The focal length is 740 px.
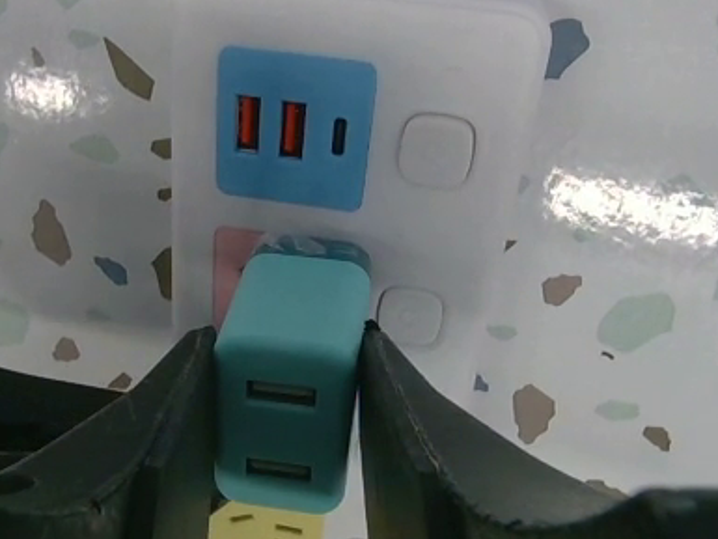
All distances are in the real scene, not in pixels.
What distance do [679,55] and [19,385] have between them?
16.0cm

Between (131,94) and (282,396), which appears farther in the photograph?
(131,94)

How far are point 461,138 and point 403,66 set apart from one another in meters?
0.019

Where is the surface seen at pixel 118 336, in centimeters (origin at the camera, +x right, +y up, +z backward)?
(-7.6, -2.1, -22.7)

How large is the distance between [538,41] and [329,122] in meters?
0.044

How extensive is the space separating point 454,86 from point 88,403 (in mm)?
101

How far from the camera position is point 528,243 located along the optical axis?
0.196m

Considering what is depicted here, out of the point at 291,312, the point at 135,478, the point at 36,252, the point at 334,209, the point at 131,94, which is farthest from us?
the point at 36,252

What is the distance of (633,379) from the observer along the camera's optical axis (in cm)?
21.0

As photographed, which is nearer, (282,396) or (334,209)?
(282,396)

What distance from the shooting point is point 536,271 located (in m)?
0.199

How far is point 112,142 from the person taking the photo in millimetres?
197

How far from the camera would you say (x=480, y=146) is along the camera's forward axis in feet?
0.503

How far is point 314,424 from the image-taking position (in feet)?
0.451

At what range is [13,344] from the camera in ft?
0.769

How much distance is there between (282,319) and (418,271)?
42 mm

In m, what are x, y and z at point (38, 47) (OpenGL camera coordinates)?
(-0.085, 0.059, -0.187)

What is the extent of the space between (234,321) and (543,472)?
0.240ft

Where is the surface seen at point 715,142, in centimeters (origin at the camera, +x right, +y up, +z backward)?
(8.3, 3.0, -17.8)

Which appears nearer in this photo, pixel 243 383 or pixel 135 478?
pixel 135 478

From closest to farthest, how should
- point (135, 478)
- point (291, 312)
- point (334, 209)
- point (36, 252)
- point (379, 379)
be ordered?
point (135, 478) < point (379, 379) < point (291, 312) < point (334, 209) < point (36, 252)

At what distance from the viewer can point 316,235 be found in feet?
0.552

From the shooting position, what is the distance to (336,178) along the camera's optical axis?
0.528ft
